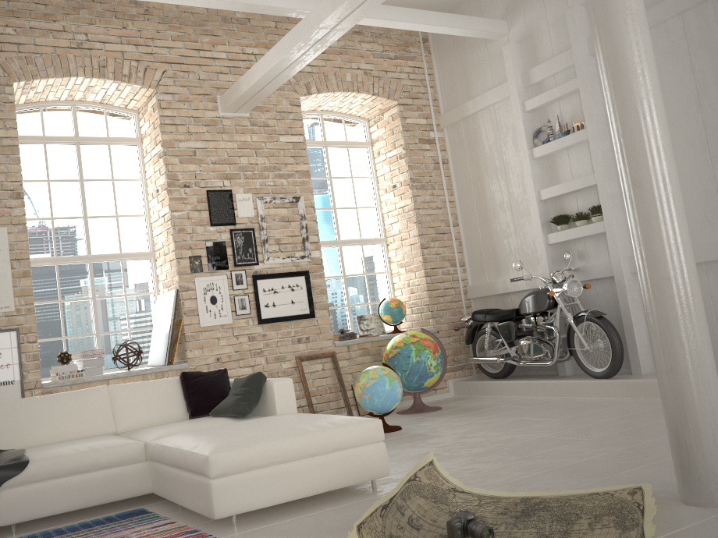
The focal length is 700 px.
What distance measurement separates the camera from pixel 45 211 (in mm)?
6923

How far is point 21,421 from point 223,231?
3.15m

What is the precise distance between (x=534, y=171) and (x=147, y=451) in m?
5.41

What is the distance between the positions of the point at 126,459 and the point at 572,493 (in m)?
2.64

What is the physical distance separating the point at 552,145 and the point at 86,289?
521 cm

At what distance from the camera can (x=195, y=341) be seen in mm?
6942

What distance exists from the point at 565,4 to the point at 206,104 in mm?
3940

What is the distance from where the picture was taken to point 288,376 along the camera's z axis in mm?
7476

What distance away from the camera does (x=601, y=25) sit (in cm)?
350

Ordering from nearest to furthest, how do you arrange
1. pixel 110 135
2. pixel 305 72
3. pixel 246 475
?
pixel 246 475 < pixel 110 135 < pixel 305 72

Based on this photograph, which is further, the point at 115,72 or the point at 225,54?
the point at 225,54

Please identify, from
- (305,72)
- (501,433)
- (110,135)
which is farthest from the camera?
(305,72)

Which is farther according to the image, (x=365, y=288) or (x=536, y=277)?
(x=365, y=288)

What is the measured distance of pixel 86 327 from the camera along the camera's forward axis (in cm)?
699

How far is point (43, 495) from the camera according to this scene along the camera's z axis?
159 inches

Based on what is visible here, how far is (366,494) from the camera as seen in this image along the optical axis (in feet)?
13.5

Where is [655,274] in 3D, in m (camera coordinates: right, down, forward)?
(1.33, 0.03, 3.38)

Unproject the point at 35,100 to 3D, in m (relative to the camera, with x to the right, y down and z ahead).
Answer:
(-3.38, -1.78, 6.91)

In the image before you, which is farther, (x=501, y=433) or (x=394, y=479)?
(x=501, y=433)

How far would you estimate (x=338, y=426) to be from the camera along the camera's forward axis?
409 cm

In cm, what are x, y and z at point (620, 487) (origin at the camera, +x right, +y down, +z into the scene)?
(125, 107, 360)

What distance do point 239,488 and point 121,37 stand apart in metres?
5.21

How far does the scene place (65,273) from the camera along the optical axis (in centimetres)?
695
